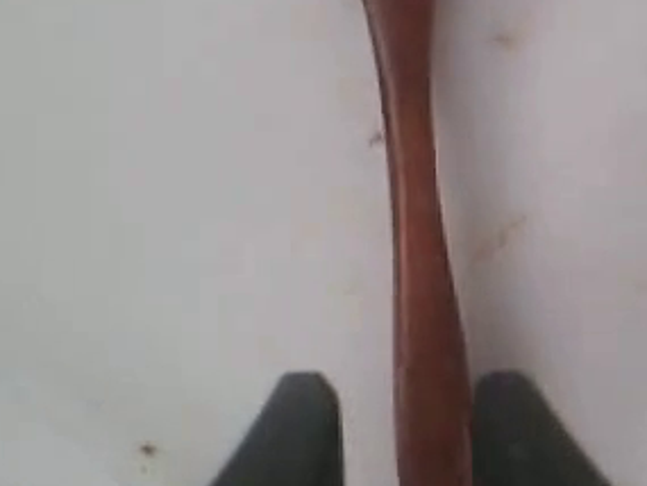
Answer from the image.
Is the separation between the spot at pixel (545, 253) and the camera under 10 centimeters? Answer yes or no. no
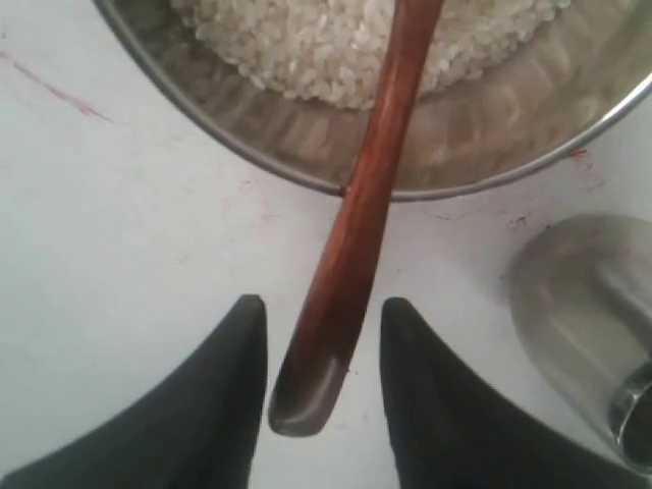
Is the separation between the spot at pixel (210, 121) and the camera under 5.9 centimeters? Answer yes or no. no
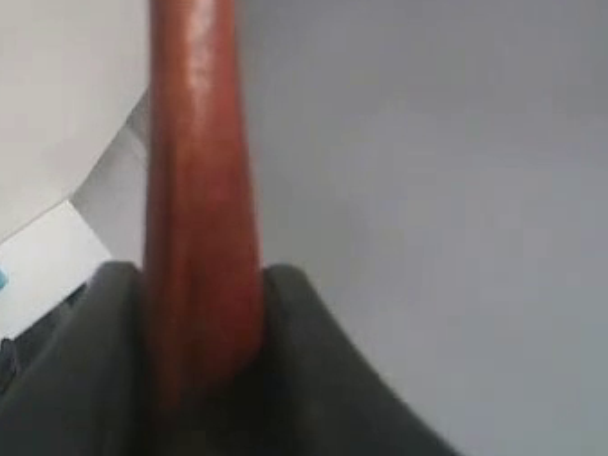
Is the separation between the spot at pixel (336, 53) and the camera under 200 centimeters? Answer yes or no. yes
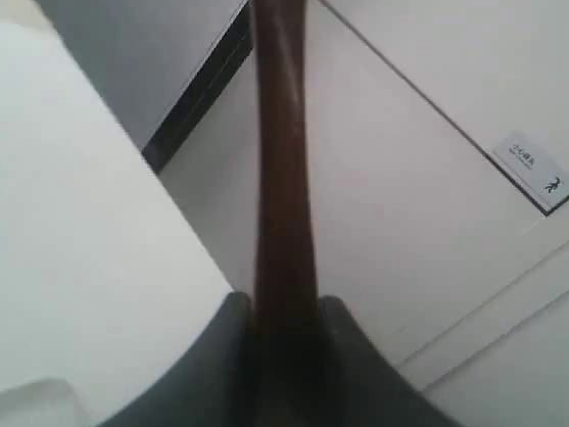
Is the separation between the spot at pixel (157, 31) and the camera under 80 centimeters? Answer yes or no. no
